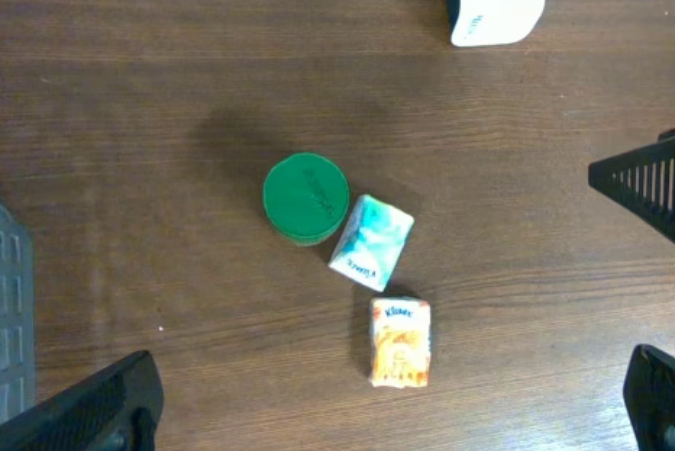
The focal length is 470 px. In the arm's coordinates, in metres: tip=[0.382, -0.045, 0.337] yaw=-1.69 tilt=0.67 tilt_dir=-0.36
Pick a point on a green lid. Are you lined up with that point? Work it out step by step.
Green lid: pixel (306, 192)
Where the gripper would land if lowered straight down: (323, 315)
Gap right in the image ≈ -0.020 m
Gap up in the image ≈ 0.096 m
Image right, in the arm's axes = (cos(yaw), sin(yaw)) = (cos(-1.69), sin(-1.69)) = (-0.119, -0.993)
Image up, in the arm's axes = (-sin(yaw), cos(yaw)) = (0.993, -0.119)
Move = gap right × image right + gap up × image up = -0.020 × (-0.119, -0.993) + 0.096 × (0.993, -0.119) = (0.098, 0.008) m
Target = tip + move = (0.382, -0.045) + (0.098, 0.008) = (0.480, -0.037) m
Distance to move = √(0.098² + 0.008²) = 0.098 m
Lined up (within 0.02 m)? 0.098 ≥ 0.02, so no
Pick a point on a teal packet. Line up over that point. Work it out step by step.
Teal packet: pixel (377, 228)
Where the gripper would land if lowered straight down: (323, 315)
Gap right in the image ≈ 0.044 m
Gap up in the image ≈ 0.078 m
Image right, in the arm's axes = (cos(yaw), sin(yaw)) = (cos(-1.69), sin(-1.69)) = (-0.119, -0.993)
Image up, in the arm's axes = (-sin(yaw), cos(yaw)) = (0.993, -0.119)
Move = gap right × image right + gap up × image up = 0.044 × (-0.119, -0.993) + 0.078 × (0.993, -0.119) = (0.072, -0.053) m
Target = tip + move = (0.382, -0.045) + (0.072, -0.053) = (0.454, -0.098) m
Distance to move = √(0.072² + (-0.053)²) = 0.089 m
Lined up before moving (within 0.02 m)? 0.089 ≥ 0.02, so no
